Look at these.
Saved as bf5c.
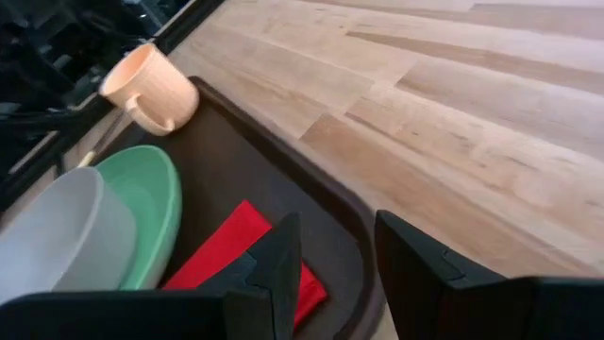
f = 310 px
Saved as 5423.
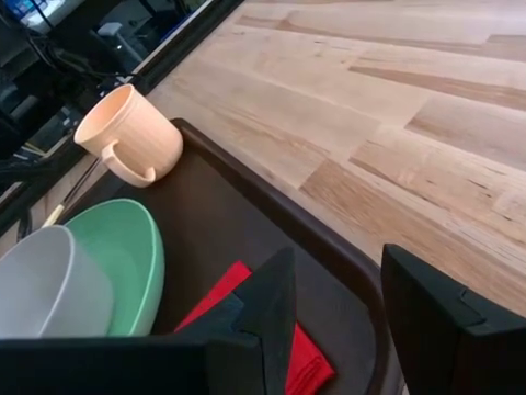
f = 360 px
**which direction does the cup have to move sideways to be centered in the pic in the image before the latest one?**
right

